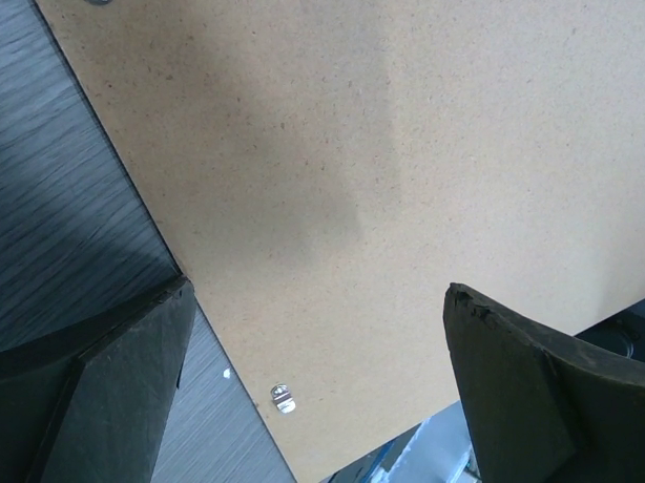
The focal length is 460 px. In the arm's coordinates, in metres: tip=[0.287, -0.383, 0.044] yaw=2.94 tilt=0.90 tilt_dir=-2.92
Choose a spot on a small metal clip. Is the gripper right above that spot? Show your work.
Small metal clip: pixel (284, 401)
Where the gripper would land: (257, 257)
Error right in the image ≈ 0.012 m
Error up in the image ≈ -0.093 m
Image right, in the arm's axes = (cos(yaw), sin(yaw)) = (cos(2.94), sin(2.94)) = (-0.980, 0.200)
Image up, in the arm's axes = (-sin(yaw), cos(yaw)) = (-0.200, -0.980)
Move = error right × image right + error up × image up = 0.012 × (-0.980, 0.200) + (-0.093) × (-0.200, -0.980) = (0.007, 0.094) m
New position = tip + move = (0.287, -0.383) + (0.007, 0.094) = (0.294, -0.289) m
Length of the move = √(0.007² + 0.094²) = 0.094 m
Lined up (within 0.02 m)? 0.094 ≥ 0.02, so no
